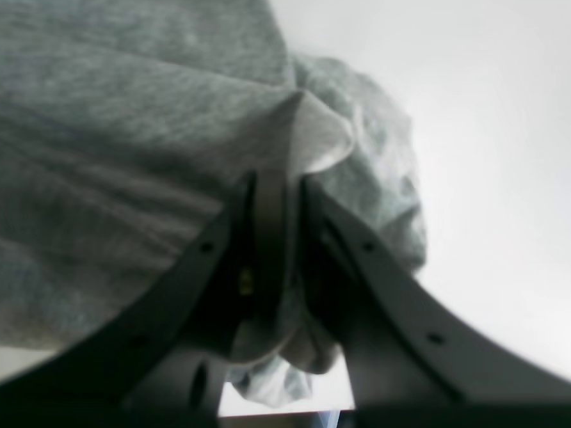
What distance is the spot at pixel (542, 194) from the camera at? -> Approx. 25.5 cm
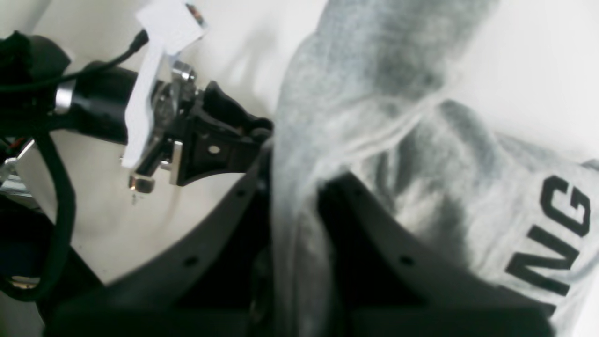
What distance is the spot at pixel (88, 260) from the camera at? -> Approx. 29.3 cm
